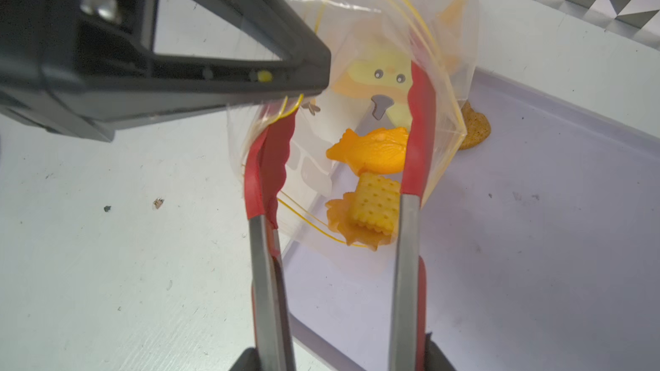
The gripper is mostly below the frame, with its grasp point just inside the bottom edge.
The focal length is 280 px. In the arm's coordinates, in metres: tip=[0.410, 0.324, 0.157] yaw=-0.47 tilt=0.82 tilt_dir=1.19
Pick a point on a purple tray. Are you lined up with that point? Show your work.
Purple tray: at (553, 242)
Where the gripper would land if lowered straight down: (335, 330)
Offset right in the image ≈ 0.176 m
Offset up in the image ≈ 0.064 m
Image right, in the arm's axes = (cos(yaw), sin(yaw)) = (cos(-0.47), sin(-0.47)) = (0.892, -0.453)
Image up, in the arm's axes = (-sin(yaw), cos(yaw)) = (0.453, 0.892)
Move = offset right × image right + offset up × image up = 0.176 × (0.892, -0.453) + 0.064 × (0.453, 0.892) = (0.186, -0.023) m
Target = tip + move = (0.410, 0.324) + (0.186, -0.023) = (0.596, 0.301) m
Distance to move = √(0.186² + (-0.023)²) = 0.187 m
Lined up (within 0.02 m)? 0.187 ≥ 0.02, so no
